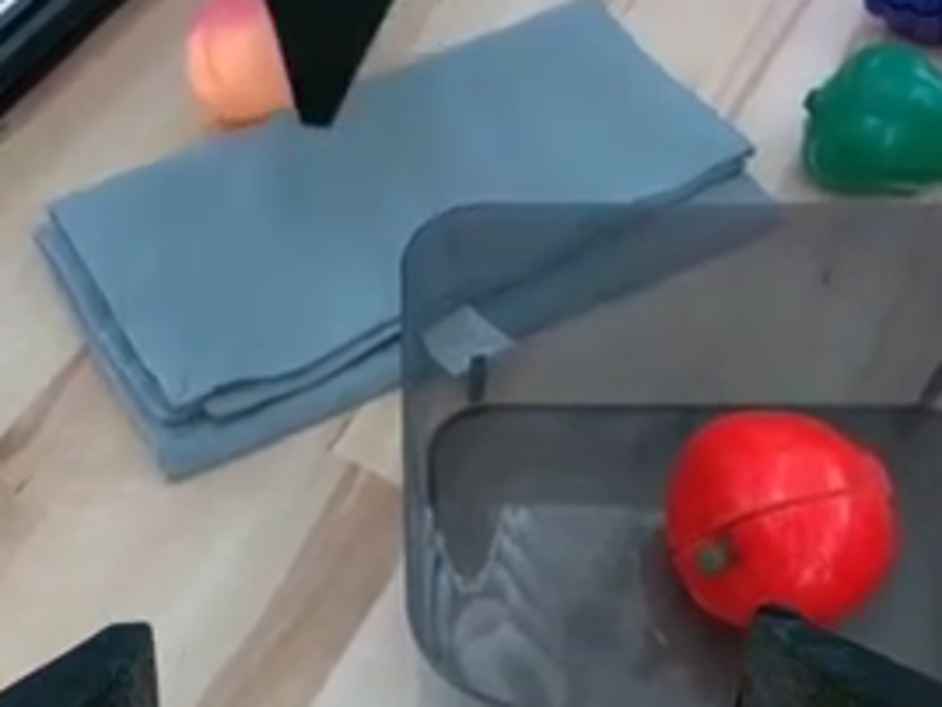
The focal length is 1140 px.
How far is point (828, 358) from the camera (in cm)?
34.7
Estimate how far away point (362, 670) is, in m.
0.319
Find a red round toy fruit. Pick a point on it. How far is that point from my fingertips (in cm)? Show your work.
Where the fingertips would meet: pixel (441, 669), depth ~ 11.0 cm
Red round toy fruit: pixel (782, 491), depth ~ 28.8 cm
Forward = object depth - fingertip depth = 28.8 - 11.0 = 17.8 cm
Right of the fingertips ~ 10.3 cm
Down from the fingertips ~ -1.4 cm
Distance = sqrt(forward**2 + right**2 + down**2) = sqrt(17.8**2 + 10.3**2 + (-1.4)**2) = 20.6 cm
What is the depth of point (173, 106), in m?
0.440
